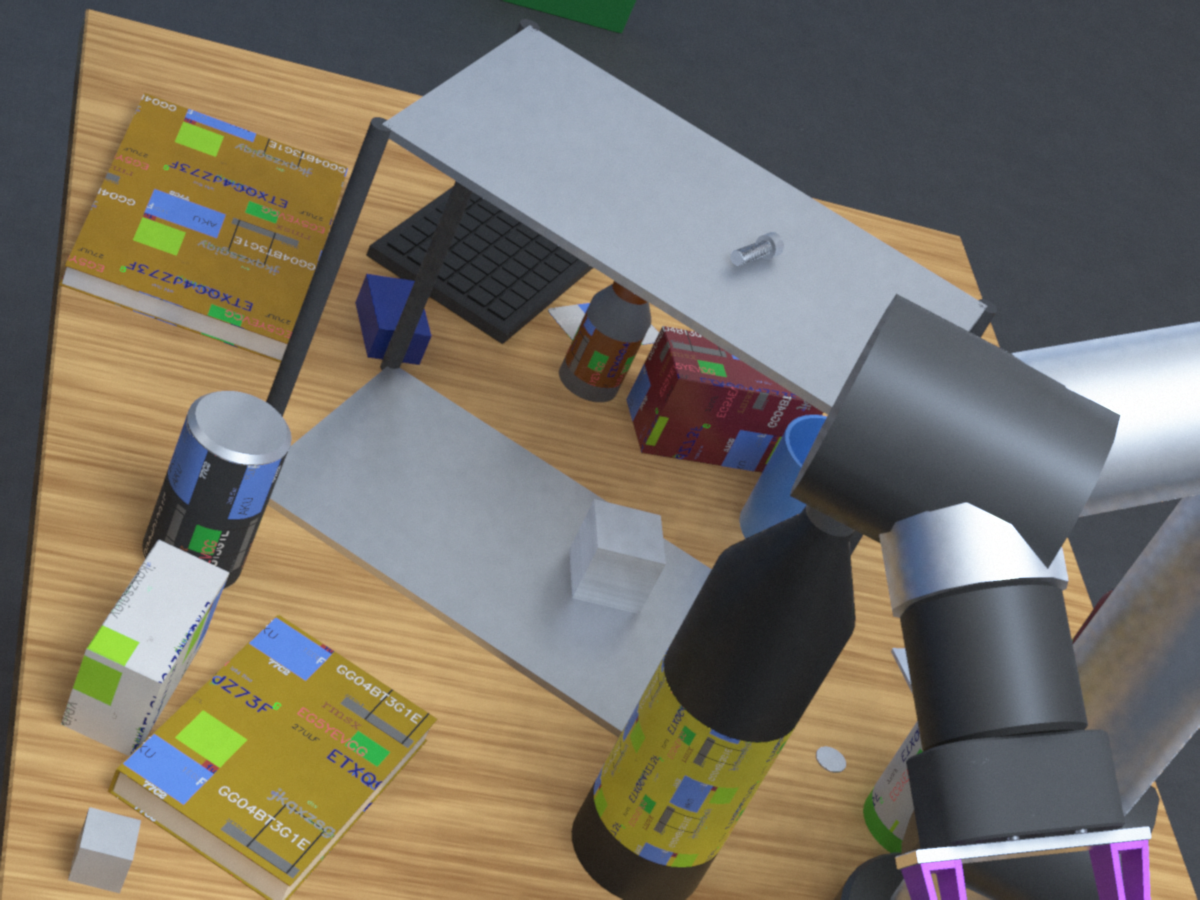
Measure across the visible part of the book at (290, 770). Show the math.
True size ≈ 12.7 cm
Edge pixels: (198, 690), (352, 825)
Size in the image = sqrt((352 - 198)^2 + (825 - 690)^2) = 205 px
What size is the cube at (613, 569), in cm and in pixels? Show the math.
True size ≈ 6.9 cm
Edge pixels: (605, 605), (629, 508)
Size in the image = sqrt((629 - 605)^2 + (605 - 508)^2) = 100 px
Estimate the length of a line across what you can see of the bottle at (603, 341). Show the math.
True size ≈ 4.8 cm
Edge pixels: (577, 329), (634, 357)
Size in the image = sqrt((634 - 577)^2 + (357 - 329)^2) = 64 px
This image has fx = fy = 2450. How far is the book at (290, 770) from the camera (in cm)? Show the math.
Depth = focal length * true size / size in the image = 2450 * 12.7 / 205 = 151.8 cm
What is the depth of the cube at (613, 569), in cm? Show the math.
Depth = focal length * true size / size in the image = 2450 * 6.9 / 100 = 169.1 cm
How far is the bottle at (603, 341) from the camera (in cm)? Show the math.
Depth = focal length * true size / size in the image = 2450 * 4.8 / 64 = 183.8 cm
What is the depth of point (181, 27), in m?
3.395
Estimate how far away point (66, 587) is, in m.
1.525
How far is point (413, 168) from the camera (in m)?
2.020
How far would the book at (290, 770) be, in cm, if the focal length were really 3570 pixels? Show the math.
Depth = focal length * true size / size in the image = 3570 * 12.7 / 205 = 221.2 cm
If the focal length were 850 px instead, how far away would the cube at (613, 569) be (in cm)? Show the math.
Depth = focal length * true size / size in the image = 850 * 6.9 / 100 = 58.6 cm
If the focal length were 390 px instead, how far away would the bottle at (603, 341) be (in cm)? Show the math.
Depth = focal length * true size / size in the image = 390 * 4.8 / 64 = 29.2 cm
